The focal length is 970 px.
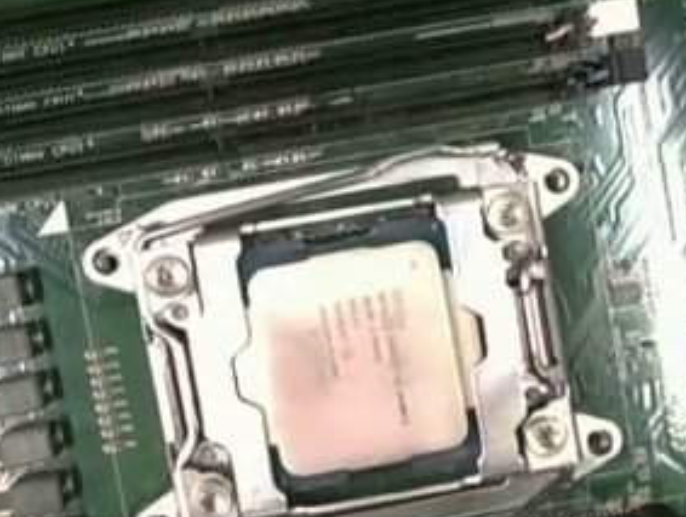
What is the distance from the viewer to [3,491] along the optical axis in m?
0.197

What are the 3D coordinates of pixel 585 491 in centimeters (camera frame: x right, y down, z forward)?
(5.2, 5.0, 20.3)

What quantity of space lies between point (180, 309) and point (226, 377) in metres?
0.017

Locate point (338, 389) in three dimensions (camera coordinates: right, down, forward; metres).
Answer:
(-0.001, 0.026, 0.192)

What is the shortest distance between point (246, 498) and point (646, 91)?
11.8cm

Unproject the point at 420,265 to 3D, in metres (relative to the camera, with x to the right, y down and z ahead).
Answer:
(0.016, 0.001, 0.192)

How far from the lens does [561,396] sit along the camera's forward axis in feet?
0.644

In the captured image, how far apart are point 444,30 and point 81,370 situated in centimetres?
10.2

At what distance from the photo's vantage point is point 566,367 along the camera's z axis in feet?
0.648

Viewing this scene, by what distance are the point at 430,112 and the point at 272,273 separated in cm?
4.6

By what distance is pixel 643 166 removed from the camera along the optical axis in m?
0.201

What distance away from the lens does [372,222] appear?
19.4cm

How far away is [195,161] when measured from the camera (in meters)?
0.195

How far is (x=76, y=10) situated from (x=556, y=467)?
5.29 inches

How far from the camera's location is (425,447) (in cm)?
19.4

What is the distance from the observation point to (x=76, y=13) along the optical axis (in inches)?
7.64

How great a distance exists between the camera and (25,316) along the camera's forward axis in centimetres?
19.6

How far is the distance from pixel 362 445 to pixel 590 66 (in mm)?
87
